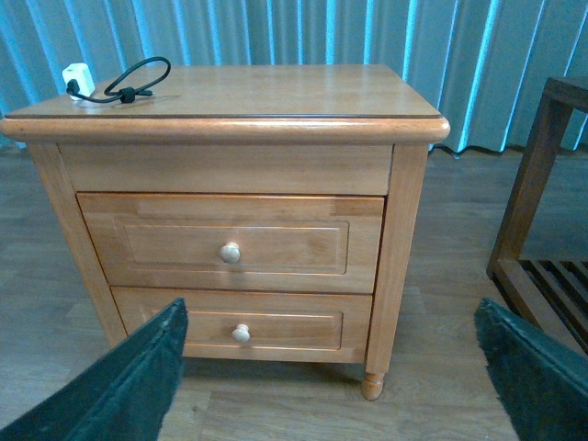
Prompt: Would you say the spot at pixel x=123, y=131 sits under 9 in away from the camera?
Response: no

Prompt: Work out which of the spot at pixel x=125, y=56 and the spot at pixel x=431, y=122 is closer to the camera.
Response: spot at pixel x=431, y=122

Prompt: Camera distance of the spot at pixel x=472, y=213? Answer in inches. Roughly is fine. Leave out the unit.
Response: 44

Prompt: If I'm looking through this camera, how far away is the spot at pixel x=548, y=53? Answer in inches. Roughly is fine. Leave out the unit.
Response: 51

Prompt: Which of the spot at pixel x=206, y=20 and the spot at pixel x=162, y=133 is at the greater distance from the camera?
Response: spot at pixel x=206, y=20

